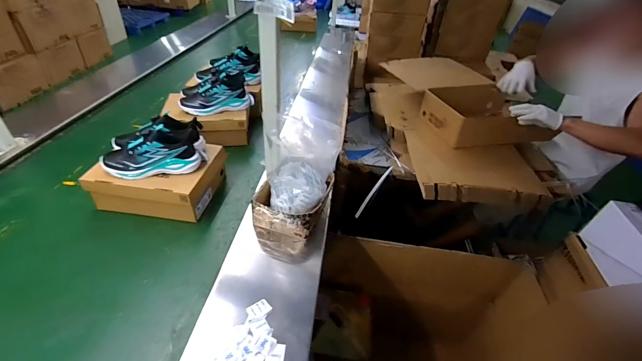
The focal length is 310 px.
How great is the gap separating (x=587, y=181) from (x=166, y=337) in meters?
1.52

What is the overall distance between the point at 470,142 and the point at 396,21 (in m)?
1.00

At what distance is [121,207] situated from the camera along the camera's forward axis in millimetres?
843

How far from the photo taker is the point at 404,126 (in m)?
1.23

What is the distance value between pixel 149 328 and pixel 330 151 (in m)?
0.76

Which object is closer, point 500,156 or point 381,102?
point 500,156

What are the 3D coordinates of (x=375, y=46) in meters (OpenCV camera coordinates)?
(0.311, -0.766, 1.781)

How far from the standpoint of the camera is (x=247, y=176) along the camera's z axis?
1057 mm

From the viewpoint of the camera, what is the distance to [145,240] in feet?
2.77

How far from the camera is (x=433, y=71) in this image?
4.650 ft

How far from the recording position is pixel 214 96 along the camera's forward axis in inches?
43.83

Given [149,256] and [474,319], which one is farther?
[474,319]

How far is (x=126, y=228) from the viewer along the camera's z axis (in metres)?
0.87

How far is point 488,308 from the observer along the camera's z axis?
1117 mm

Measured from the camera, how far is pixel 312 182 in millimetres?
870

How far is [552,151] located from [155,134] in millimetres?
1461

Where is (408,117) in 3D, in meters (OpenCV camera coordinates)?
(0.348, -0.250, 1.246)

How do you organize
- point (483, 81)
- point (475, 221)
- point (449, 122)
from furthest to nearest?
point (475, 221) → point (483, 81) → point (449, 122)

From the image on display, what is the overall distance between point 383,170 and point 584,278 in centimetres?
60.9

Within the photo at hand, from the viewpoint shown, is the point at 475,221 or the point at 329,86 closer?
the point at 475,221

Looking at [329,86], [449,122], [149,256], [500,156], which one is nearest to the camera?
[149,256]

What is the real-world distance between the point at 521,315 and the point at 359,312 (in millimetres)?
524

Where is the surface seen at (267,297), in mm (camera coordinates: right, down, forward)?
(-260, 574, 1532)
